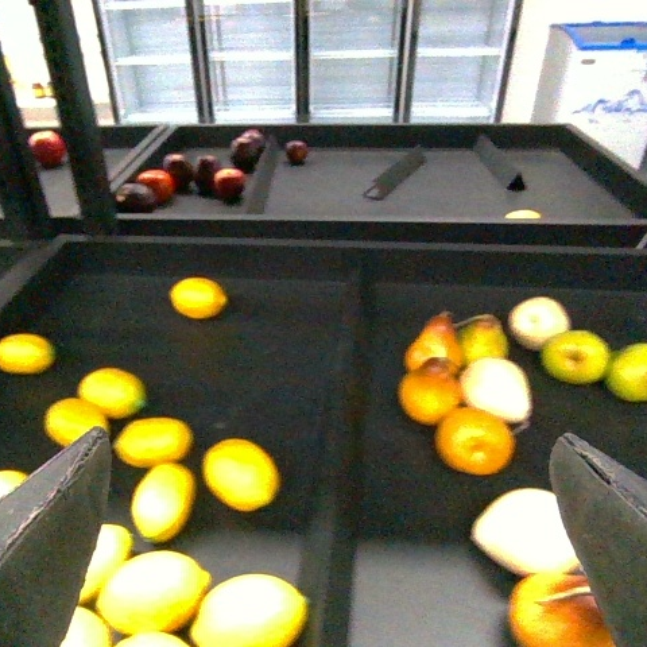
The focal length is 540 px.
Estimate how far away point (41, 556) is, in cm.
7.6
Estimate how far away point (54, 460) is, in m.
0.087
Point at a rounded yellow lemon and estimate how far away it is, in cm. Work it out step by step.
Pixel: (239, 471)
Edge pixels: (212, 446), (268, 502)
Size in the image = √((268 − 212)² + (502 − 446)²) = 79 px
Physical size ≈ 8.5 cm
Depth = focal length × physical size ÷ size in the image = 540 × 8.5 ÷ 79 = 58.1 cm
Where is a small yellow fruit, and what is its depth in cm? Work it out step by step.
Pixel: (72, 417)
Edge pixels: (46, 429), (99, 410)
Size in the image = √((99 − 46)² + (429 − 410)²) = 56 px
Physical size ≈ 6.5 cm
Depth = focal length × physical size ÷ size in the image = 540 × 6.5 ÷ 56 = 62.7 cm
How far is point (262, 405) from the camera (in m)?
0.711
